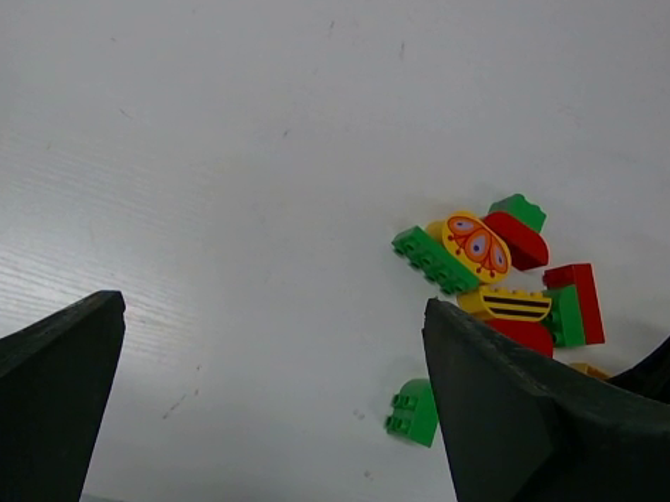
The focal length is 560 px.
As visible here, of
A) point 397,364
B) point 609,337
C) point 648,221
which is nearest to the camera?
point 397,364

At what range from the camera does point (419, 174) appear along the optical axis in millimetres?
449

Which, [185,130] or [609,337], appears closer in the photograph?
[185,130]

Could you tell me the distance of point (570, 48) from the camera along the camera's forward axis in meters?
0.535

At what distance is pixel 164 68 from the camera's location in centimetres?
39.0

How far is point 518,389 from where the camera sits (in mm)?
89

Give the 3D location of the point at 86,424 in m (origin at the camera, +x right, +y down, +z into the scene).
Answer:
(-0.057, 0.040, 0.123)

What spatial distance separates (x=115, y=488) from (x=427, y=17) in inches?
17.15

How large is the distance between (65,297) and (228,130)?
16.1 centimetres

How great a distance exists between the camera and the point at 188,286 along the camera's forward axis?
1.208ft

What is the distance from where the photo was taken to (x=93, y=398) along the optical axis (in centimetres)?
12.7

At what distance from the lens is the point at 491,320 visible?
1.361ft

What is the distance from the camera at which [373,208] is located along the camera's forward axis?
42.9 cm

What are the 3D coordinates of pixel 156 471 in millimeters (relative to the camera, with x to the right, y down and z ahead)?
(-112, 139, 341)

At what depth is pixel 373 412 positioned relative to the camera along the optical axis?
399 millimetres

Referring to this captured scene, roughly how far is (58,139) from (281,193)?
0.156 m

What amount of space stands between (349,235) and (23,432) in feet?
1.094

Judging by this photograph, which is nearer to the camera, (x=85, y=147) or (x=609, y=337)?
(x=85, y=147)

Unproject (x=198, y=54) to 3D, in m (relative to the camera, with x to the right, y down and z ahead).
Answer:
(-0.101, -0.145, 0.402)

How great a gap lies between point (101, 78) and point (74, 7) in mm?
56

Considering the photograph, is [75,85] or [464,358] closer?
[464,358]

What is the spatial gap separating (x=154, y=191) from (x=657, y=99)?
1.611 ft

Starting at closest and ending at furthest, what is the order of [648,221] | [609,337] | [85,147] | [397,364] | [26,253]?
1. [26,253]
2. [85,147]
3. [397,364]
4. [609,337]
5. [648,221]
